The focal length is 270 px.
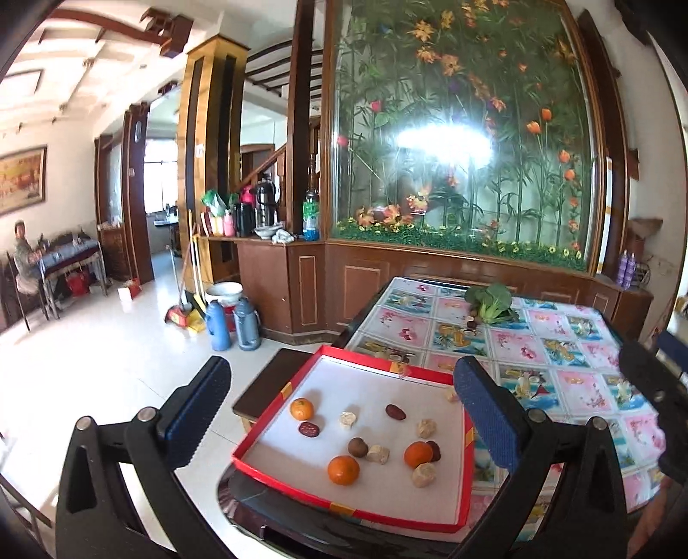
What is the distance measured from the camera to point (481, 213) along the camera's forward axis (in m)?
1.322

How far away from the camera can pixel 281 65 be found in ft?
8.329

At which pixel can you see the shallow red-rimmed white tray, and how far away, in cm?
(467, 465), 22.7 cm

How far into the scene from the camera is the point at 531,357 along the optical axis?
439mm

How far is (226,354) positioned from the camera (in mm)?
1615

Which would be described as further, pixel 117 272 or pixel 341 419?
pixel 117 272

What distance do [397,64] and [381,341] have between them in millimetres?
1584

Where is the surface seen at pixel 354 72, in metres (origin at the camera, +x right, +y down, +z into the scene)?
(0.086, -1.310, 1.253)

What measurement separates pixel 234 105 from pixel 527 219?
2.328m

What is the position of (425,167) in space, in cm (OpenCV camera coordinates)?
(47.4, -65.3, 134.3)

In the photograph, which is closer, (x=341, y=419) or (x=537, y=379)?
(x=341, y=419)

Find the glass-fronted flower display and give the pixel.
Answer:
(465,129)

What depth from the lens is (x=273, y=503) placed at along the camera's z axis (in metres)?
0.197

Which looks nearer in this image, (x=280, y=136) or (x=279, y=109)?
(x=279, y=109)

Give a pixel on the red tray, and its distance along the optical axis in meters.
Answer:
(266, 434), 0.281 meters

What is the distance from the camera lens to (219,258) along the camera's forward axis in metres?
1.992

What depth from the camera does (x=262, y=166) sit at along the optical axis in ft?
6.038

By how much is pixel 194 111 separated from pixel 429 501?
97.90 inches

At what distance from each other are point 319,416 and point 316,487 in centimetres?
11.0

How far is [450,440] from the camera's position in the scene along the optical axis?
0.281 meters
